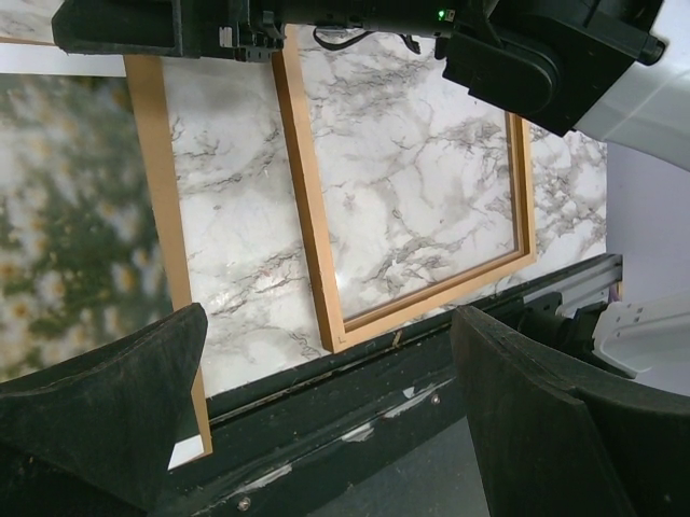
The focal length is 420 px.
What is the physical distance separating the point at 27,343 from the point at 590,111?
34.6cm

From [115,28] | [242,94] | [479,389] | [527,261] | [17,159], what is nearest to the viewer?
[479,389]

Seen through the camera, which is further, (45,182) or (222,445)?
(222,445)

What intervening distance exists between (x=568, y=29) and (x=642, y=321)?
1.096ft

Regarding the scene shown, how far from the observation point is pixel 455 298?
0.51 meters

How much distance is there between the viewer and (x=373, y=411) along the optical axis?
44.6cm

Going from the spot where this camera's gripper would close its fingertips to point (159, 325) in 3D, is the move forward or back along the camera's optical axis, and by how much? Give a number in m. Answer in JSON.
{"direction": "back", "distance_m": 0.030}

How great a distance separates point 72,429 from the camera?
7.6 centimetres

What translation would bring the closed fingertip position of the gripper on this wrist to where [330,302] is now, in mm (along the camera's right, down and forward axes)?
(-9, 16, 229)

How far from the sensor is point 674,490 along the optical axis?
0.05 metres

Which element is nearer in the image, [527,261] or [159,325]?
[159,325]

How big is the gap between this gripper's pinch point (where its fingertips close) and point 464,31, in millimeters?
145

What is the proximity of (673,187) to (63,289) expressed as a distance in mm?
810

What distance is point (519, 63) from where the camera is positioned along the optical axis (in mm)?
185

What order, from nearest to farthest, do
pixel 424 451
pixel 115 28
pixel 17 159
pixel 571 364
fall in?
1. pixel 571 364
2. pixel 115 28
3. pixel 17 159
4. pixel 424 451

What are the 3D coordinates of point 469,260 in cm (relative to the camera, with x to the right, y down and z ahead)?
(14.8, -0.4, 51.4)

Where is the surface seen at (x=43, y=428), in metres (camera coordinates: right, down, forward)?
(-0.050, 0.027, 0.068)

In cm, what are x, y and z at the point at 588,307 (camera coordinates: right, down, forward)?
(29.5, 5.4, 51.5)

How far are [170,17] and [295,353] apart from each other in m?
0.27

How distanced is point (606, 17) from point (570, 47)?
0.02m

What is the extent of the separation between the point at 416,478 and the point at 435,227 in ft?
0.97

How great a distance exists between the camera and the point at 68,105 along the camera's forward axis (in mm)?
263

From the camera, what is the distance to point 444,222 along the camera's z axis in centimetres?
48.3

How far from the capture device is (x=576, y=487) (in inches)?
2.76

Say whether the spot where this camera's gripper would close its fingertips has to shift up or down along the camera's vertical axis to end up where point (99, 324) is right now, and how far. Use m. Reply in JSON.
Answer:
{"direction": "down", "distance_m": 0.023}

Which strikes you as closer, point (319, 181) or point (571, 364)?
point (571, 364)

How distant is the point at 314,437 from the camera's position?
40.5 centimetres
